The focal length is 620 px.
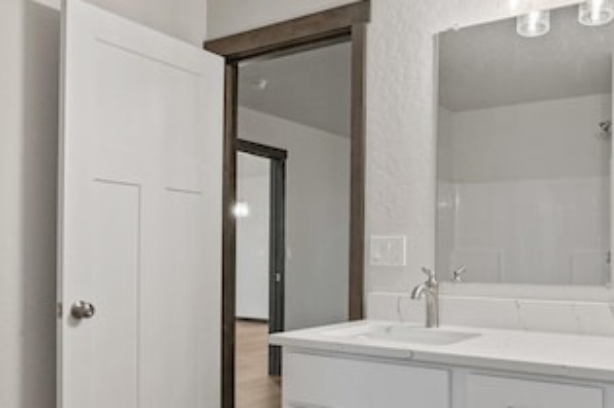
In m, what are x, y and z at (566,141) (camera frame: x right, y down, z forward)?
(0.84, -0.20, 1.96)

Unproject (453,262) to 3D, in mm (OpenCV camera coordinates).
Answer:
(529, 211, 2185)

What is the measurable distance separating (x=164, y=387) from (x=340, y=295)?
3.54 m

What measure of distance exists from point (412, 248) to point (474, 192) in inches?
12.3

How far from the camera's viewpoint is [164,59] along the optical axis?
2.74 metres

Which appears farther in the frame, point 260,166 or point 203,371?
point 260,166

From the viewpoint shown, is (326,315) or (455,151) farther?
(326,315)

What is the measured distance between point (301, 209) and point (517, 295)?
12.9 feet

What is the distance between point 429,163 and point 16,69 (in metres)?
1.52

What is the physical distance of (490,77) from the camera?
2.14m

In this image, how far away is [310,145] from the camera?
19.5ft

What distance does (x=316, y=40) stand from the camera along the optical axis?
2.69 m

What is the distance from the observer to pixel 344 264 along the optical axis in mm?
6220

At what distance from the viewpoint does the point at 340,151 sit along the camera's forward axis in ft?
20.3

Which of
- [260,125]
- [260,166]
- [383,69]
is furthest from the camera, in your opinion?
[260,166]

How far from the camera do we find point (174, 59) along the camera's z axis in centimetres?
279

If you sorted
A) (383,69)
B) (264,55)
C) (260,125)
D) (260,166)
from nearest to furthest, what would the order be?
(383,69) → (264,55) → (260,125) → (260,166)

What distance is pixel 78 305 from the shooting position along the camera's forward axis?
2.33 meters

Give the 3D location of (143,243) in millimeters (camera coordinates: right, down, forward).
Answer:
(-641, 164, 2597)

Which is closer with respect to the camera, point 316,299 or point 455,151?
point 455,151

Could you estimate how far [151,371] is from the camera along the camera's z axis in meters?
2.57

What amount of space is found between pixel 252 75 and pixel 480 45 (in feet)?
8.10

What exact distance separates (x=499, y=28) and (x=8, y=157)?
1.78m
